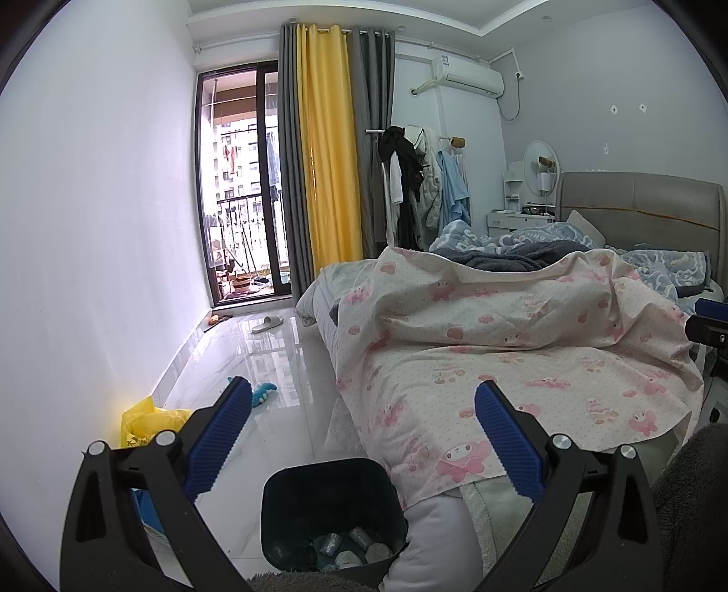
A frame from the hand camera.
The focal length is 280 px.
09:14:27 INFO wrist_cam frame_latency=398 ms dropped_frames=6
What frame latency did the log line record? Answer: 398 ms
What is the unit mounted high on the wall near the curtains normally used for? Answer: It is an air conditioner, used to cool or heat the room.
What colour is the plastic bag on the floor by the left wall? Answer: Bright yellow
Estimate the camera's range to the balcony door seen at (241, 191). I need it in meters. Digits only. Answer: 2.82
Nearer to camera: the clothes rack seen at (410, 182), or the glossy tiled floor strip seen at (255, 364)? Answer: glossy tiled floor strip
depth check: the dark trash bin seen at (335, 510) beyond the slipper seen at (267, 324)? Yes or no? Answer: no
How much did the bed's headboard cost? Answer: The photo can't tell its price.
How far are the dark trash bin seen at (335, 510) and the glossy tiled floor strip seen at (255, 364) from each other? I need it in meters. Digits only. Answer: 1.04
